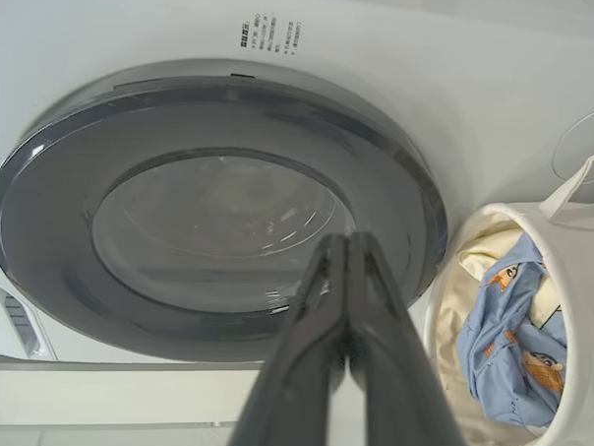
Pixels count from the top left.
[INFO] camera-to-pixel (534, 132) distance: 0.480 meters.
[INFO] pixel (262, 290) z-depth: 0.714 meters.
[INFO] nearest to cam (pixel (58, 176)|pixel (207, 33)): Pixel (207, 33).
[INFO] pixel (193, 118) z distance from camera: 0.410 meters.
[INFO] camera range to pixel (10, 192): 0.457 meters.
